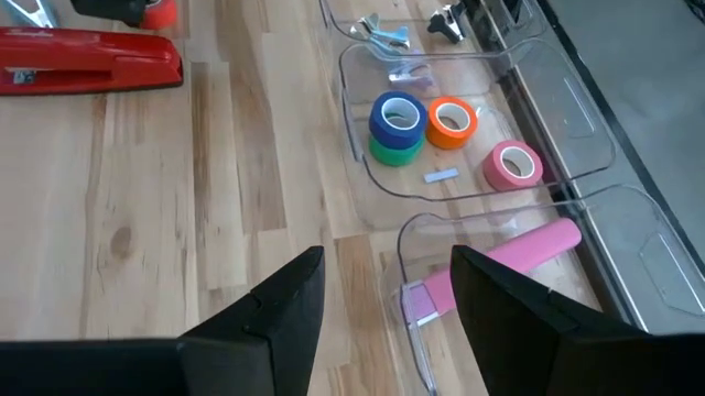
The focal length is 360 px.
in my own camera frame should I move up or down so I'm pointing straight at the red stapler at 57,61
Answer: Up
In this picture, how far from the camera is the green roll at 392,157?
Answer: Around 40.6 centimetres
Give me the fingertip distance to the blue roll at 400,114.
Answer: Around 32.2 centimetres
How far away from the viewer does the red stapler at 57,61 sit?
Answer: Around 35.8 centimetres
aim check on the green roll at 392,157, tolerance 3 centimetres
(yes/no)
Answer: No
